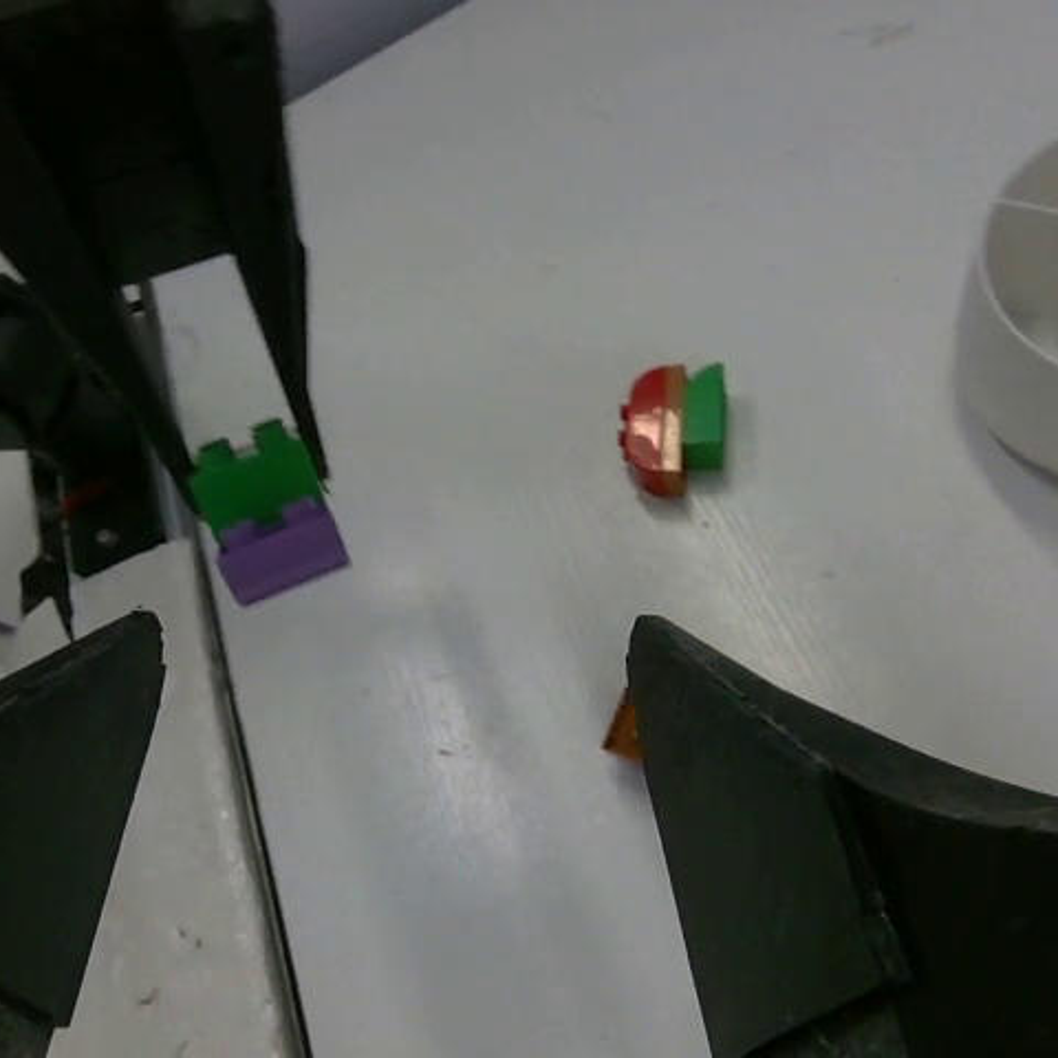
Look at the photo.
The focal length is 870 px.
The green brick at column 236, row 486 sits twenty-three centimetres from the camera.
The true length of the purple lego, not its pixel size, is three centimetres.
